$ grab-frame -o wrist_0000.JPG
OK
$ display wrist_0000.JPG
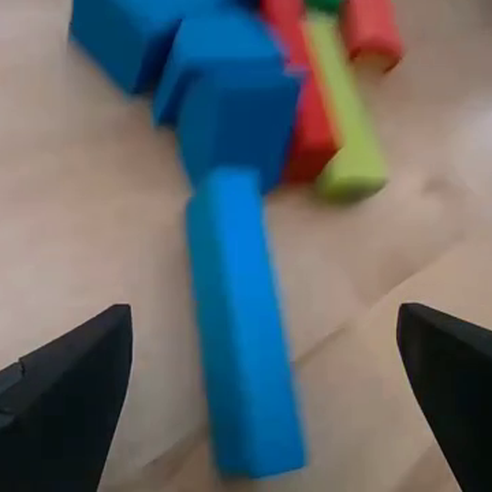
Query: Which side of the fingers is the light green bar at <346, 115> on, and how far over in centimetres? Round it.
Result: right by 4
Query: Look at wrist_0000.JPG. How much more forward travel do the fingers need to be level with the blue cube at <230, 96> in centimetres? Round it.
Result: 3
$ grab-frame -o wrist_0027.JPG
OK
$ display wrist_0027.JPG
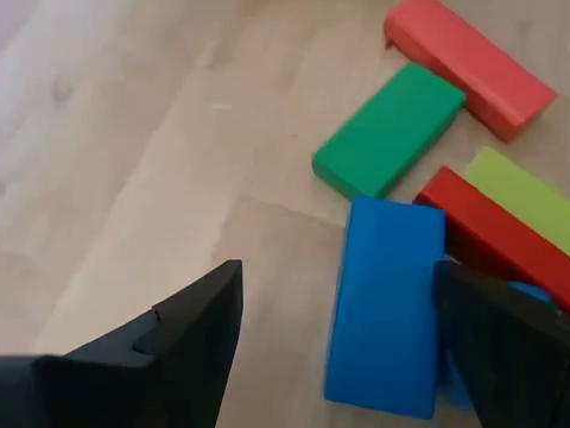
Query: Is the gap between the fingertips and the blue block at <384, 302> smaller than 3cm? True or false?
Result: true
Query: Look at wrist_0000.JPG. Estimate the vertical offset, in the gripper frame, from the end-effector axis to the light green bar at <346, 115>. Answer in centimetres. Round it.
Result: up by 5
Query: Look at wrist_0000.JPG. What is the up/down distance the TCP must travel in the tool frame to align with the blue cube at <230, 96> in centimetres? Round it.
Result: up by 5
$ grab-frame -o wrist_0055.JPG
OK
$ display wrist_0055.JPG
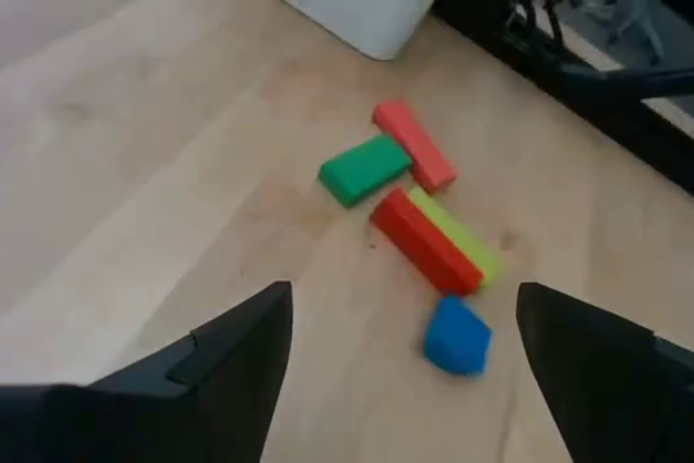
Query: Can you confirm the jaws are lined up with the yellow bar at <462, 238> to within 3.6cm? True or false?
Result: false
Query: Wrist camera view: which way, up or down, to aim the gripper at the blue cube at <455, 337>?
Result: down
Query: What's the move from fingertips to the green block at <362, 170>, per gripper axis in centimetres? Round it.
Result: left by 1, up by 0 and forward by 17
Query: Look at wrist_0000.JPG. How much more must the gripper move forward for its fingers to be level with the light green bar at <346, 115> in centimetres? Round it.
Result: 7
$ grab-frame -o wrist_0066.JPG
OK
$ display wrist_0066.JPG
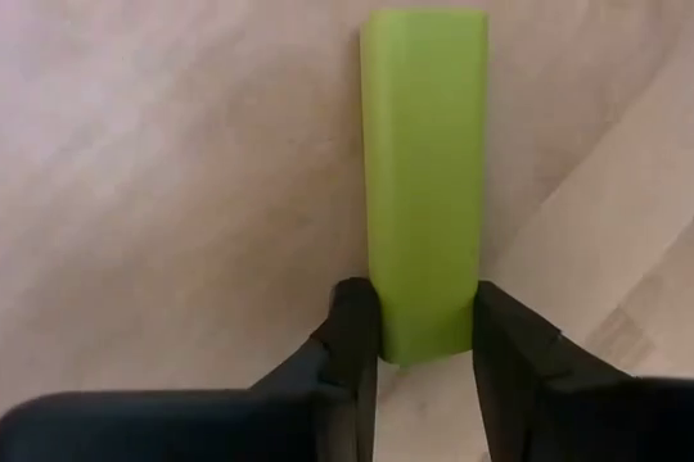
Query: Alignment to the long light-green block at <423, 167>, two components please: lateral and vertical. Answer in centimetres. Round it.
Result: right by 0 and up by 4
